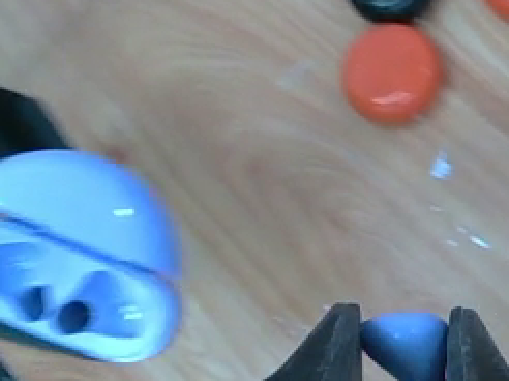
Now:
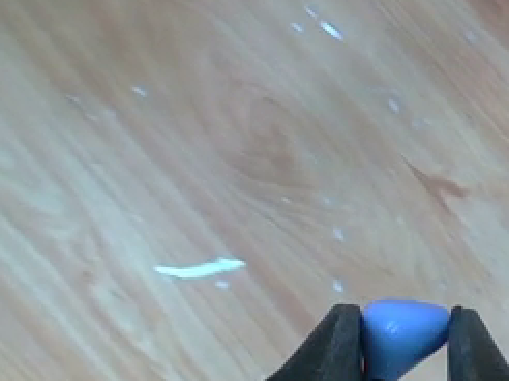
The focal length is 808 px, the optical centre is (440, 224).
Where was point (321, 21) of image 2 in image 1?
[471, 236]
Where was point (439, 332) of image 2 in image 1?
on the gripper
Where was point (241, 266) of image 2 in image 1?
out of view
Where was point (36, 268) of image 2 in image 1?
out of view
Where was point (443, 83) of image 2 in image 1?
out of view
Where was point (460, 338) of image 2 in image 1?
on the gripper
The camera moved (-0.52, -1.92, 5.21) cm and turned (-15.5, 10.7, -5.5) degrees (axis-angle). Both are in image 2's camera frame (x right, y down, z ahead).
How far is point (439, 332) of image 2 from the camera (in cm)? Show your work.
Same point in image 1: it moves with the camera, so can't triangulate
Depth ~ 13.9 cm
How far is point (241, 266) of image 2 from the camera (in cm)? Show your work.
Same point in image 1: out of view, so can't triangulate
Depth ~ 31.9 cm
